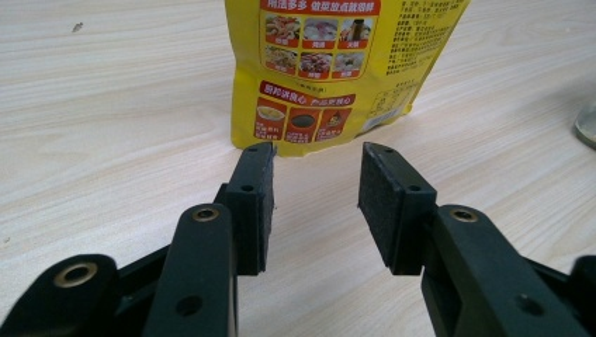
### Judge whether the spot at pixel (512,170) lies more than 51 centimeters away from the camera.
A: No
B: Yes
A

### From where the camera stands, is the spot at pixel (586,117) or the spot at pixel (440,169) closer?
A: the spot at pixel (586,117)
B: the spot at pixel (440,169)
B

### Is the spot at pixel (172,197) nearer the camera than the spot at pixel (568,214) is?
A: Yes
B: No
A

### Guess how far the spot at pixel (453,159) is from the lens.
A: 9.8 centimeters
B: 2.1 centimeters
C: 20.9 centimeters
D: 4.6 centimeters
C

